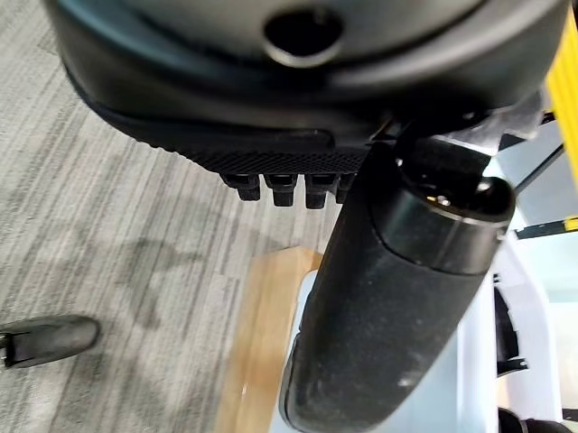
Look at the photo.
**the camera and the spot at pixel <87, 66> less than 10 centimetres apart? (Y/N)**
Y

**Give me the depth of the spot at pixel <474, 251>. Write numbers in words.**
six centimetres

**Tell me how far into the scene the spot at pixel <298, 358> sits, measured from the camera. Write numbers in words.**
eight centimetres

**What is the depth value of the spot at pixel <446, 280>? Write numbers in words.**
six centimetres

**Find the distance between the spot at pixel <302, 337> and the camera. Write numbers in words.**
eight centimetres

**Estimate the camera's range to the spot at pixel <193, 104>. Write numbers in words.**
six centimetres

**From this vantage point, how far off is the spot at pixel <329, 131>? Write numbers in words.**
seven centimetres

